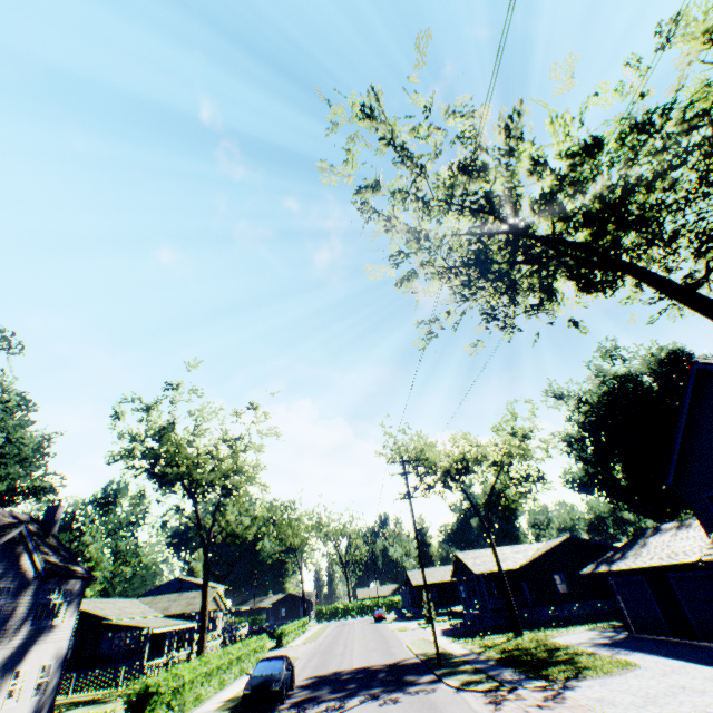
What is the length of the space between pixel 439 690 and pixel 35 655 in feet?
74.4

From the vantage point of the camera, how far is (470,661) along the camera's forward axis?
66.0ft

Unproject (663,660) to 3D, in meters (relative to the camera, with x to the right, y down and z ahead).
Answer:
(13.61, 13.47, 15.81)

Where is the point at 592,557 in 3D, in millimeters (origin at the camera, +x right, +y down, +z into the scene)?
(23732, 20253, 35906)

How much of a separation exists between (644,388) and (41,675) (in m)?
61.5

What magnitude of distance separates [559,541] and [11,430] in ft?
216

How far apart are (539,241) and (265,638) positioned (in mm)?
38357

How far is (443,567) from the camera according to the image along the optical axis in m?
63.8

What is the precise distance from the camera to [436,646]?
20.4 m

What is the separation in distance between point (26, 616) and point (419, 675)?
22.1 m

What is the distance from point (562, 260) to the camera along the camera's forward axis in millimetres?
13195

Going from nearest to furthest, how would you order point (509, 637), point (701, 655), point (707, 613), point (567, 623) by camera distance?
point (701, 655)
point (707, 613)
point (509, 637)
point (567, 623)

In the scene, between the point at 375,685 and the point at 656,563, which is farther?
the point at 656,563

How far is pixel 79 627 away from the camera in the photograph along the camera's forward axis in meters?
32.8

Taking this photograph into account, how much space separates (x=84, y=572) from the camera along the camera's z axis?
24.7m

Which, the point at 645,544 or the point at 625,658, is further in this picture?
the point at 645,544

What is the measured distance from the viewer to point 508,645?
23500 millimetres

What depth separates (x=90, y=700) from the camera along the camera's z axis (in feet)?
77.9

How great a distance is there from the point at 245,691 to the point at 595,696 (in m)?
14.5

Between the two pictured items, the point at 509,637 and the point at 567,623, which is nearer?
the point at 509,637

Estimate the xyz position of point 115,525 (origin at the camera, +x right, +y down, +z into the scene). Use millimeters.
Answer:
(-50573, 35389, 74750)

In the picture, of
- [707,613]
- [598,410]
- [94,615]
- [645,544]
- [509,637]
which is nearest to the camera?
[707,613]

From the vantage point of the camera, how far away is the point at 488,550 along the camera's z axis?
132 ft
